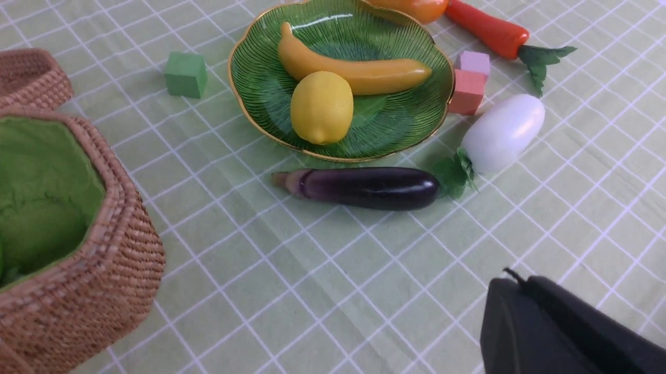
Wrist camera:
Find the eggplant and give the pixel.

(364, 187)

